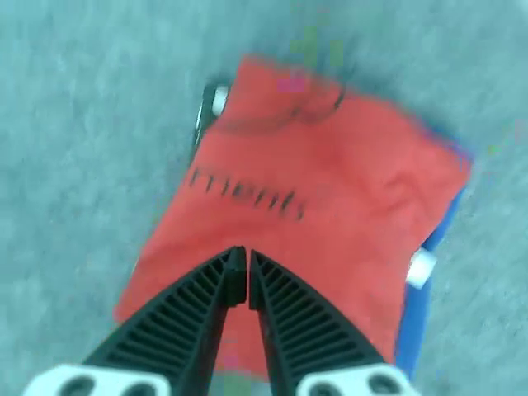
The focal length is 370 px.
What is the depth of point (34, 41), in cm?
23.0
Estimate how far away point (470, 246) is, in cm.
26.2
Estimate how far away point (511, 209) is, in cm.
26.7
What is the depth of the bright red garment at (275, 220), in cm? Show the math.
Actual size ≈ 13.3 cm
Opposite edges: (182, 182), (405, 275)
Size in pixels = √((405 − 182)² + (275 − 182)²) = 242 px
Depth = focal length × actual size ÷ size in pixels = 370 × 13.3 ÷ 242 = 20.3 cm
